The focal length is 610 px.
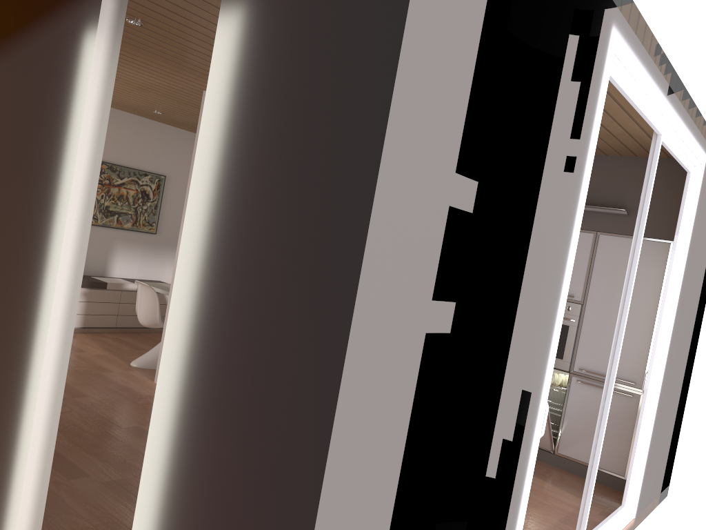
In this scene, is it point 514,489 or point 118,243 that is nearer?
point 514,489

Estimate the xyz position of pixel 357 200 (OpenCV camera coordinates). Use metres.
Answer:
(0.01, -0.15, 1.45)

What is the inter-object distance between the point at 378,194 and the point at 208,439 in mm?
845

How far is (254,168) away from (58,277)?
1.10 m

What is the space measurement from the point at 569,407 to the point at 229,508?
167 inches

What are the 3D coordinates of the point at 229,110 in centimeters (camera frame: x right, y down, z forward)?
(-36, -45, 177)

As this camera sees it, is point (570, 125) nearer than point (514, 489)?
Yes

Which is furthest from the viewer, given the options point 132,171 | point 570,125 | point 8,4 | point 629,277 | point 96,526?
point 132,171

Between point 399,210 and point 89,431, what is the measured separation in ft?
11.6

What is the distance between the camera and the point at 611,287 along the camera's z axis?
16.7 feet

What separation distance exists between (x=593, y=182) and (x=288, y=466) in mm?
4513

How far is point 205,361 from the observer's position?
174 cm

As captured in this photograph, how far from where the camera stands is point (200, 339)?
176 centimetres

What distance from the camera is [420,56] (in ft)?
4.83

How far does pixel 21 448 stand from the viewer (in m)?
2.38

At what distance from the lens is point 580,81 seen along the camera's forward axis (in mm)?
2274

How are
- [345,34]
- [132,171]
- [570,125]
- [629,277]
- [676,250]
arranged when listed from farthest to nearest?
[132,171] > [676,250] > [629,277] > [570,125] > [345,34]

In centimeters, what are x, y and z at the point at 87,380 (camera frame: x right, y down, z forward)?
(-231, 101, 532)

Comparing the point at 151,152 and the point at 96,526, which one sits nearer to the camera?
the point at 96,526

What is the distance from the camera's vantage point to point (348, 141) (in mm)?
1484

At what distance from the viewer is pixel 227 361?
5.53 feet

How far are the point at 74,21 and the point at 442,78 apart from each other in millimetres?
1632

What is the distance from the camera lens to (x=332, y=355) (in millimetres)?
1459
